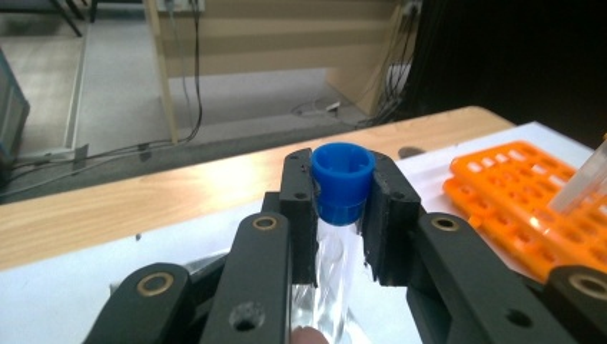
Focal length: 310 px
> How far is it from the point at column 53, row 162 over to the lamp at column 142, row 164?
The camera can't see the lamp from here.
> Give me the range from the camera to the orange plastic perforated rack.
0.9 feet
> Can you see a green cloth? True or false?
False
